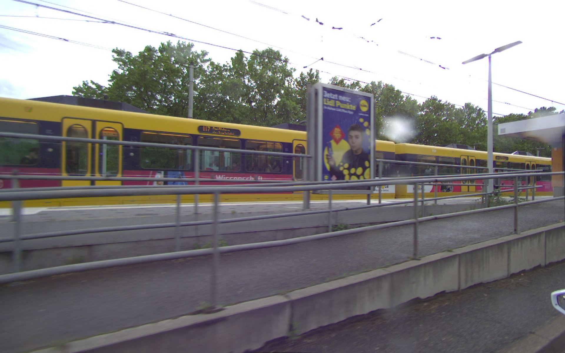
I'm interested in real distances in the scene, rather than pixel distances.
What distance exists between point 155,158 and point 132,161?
0.65m

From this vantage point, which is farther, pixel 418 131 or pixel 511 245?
pixel 418 131

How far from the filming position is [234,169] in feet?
33.3

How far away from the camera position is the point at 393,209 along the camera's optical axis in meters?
5.82

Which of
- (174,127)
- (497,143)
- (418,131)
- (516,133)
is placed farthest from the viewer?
(497,143)

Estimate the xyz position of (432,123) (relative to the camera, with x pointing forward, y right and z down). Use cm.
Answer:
(5047, 2576, -930)

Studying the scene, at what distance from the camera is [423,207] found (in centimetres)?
628

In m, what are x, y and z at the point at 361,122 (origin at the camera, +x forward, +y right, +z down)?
(5.52, 1.47, -1.03)

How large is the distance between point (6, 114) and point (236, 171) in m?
6.15

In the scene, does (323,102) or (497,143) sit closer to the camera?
(323,102)

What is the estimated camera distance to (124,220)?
11.3 feet

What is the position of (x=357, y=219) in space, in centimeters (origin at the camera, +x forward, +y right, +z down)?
(534, 135, 72)

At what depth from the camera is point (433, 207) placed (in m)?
6.47

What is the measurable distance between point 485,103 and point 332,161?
5.65 metres

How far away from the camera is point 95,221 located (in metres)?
3.30

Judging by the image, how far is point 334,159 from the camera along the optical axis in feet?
16.9

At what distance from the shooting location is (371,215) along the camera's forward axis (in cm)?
546

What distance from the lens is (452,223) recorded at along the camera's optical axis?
549cm

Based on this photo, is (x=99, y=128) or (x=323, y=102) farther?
(x=99, y=128)

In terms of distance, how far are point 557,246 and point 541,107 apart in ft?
238

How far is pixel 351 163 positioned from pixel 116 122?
6.98 m

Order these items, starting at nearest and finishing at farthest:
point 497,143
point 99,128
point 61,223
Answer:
point 61,223
point 99,128
point 497,143

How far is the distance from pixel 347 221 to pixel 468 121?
55174 millimetres
